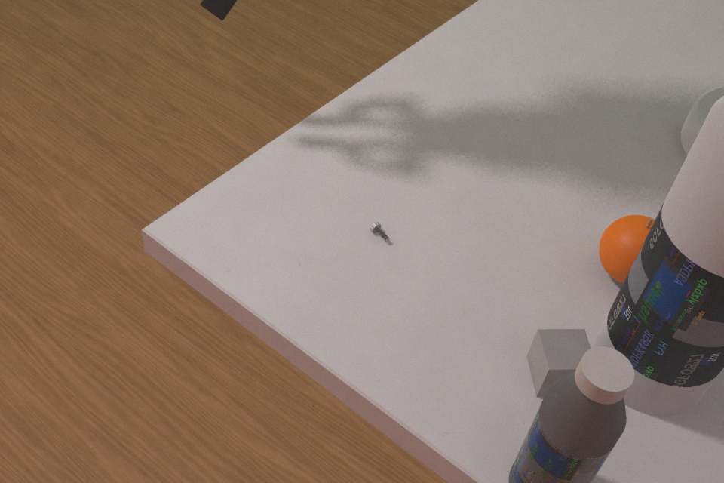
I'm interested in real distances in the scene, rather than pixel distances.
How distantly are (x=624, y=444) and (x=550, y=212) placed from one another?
232mm

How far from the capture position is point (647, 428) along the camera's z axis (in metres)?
0.613

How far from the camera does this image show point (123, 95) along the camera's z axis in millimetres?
1944

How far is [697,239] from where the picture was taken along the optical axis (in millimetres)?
505

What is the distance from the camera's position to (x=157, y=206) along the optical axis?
67.65 inches

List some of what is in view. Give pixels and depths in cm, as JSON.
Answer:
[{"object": "bottle", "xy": [577, 422], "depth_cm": 48.2}]

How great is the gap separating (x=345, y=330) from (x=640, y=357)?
217mm

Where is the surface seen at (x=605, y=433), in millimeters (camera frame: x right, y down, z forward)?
(140, 110, 483)

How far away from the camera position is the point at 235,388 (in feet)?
4.748

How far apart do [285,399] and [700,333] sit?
3.228 ft

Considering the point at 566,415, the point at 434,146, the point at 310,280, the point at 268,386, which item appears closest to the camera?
the point at 566,415

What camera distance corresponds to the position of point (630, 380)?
1.528ft

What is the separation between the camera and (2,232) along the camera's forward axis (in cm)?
163.4

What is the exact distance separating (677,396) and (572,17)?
1.739 ft

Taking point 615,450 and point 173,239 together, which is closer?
point 615,450

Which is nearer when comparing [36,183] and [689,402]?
[689,402]

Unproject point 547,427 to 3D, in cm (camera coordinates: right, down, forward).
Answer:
(11.0, 11.0, 49.9)

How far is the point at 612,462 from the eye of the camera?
1.942 ft
